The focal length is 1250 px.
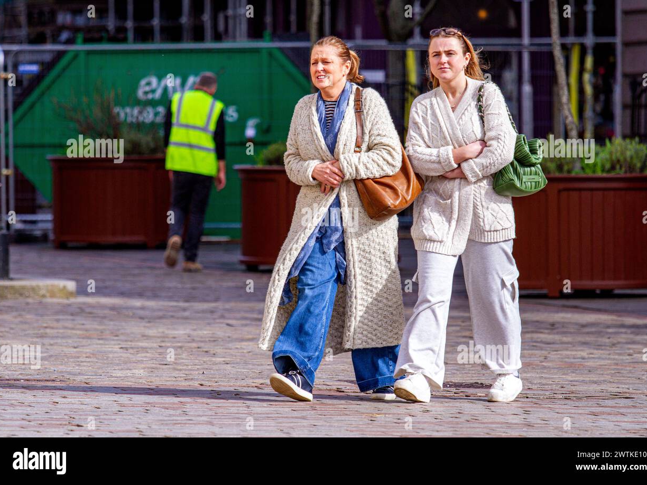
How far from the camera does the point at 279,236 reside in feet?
39.4

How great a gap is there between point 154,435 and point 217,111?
26.4 ft

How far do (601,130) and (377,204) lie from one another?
14.7 m

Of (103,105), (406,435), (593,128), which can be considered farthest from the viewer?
(593,128)

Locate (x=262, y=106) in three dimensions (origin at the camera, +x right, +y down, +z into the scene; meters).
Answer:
(-0.75, -1.68, 15.57)

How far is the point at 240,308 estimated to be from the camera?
960 cm

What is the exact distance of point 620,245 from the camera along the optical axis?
392 inches

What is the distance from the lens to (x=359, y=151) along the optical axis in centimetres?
570

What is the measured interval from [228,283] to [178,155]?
1.76 meters

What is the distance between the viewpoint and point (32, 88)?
15777mm

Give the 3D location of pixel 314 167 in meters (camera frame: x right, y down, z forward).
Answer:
(-0.04, -0.34, 5.66)

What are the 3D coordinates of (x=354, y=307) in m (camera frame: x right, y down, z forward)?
(0.14, 0.29, 5.68)

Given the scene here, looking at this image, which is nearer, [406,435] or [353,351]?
[406,435]

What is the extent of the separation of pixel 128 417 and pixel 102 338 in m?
2.82

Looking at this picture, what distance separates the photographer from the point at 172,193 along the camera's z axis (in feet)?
41.3

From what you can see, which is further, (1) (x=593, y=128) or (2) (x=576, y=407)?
(1) (x=593, y=128)

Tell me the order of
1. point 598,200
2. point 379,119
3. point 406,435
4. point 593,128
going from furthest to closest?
point 593,128, point 598,200, point 379,119, point 406,435

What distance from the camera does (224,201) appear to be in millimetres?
15733

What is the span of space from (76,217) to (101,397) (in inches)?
369

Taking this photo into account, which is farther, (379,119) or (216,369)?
(216,369)

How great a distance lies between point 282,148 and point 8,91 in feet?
16.8

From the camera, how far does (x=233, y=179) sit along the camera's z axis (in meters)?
15.6

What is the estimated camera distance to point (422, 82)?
672 inches
